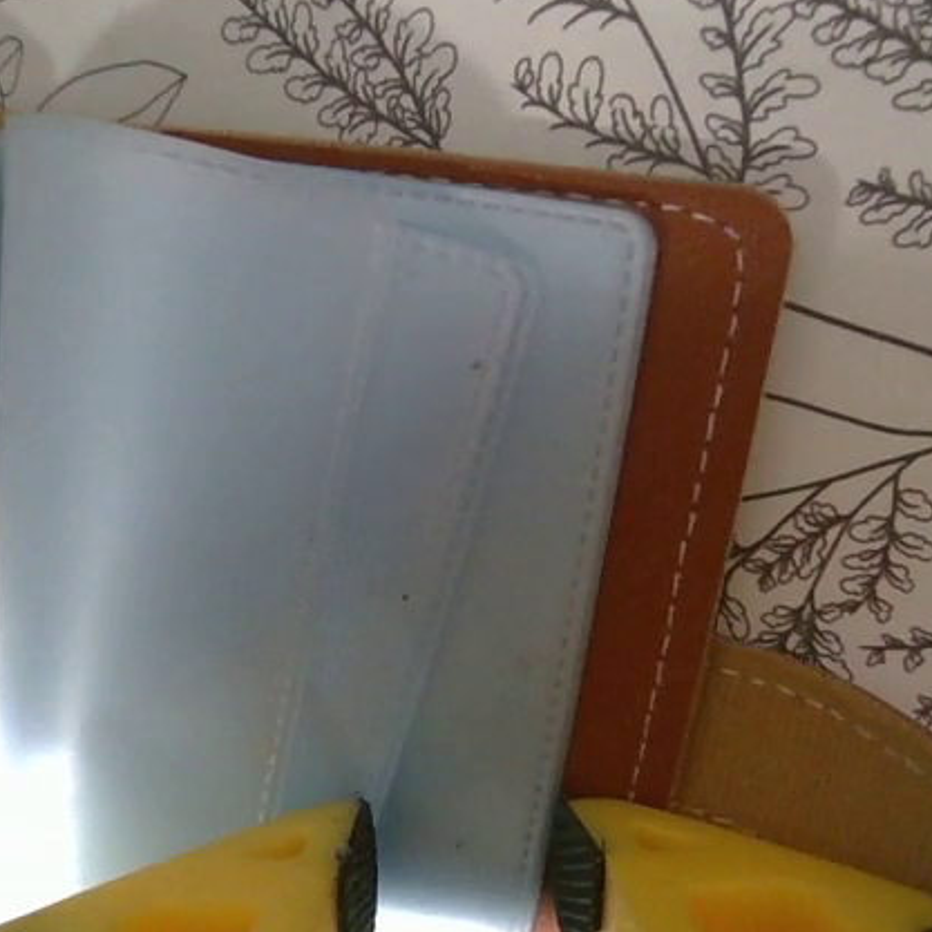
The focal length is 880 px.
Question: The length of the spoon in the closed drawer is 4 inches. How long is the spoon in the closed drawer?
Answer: The spoon in the closed drawer is 4 inches long.

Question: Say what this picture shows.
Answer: It shows a brown stitched holder with clear plastic sleeves lying open on a leaf-patterned surface, with yellow gripper fingers at the bottom.

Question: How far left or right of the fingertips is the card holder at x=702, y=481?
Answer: Right by 0.020 m.

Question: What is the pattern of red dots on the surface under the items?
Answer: The surface doesn't have red dots; it has dark line drawings of leafy plants on a pale background.

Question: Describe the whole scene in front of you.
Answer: My two yellow gripper fingers with dark ridged tips reach in from the bottom of the view, on either side of the edge of some clear plastic sleeves. The sleeves lie over a brown, leather-like cover with pale stitching and a rounded corner, and a tan flap sticks out at the lower right. Everything rests on a pale surface printed with dark outlines of leaves and stems.

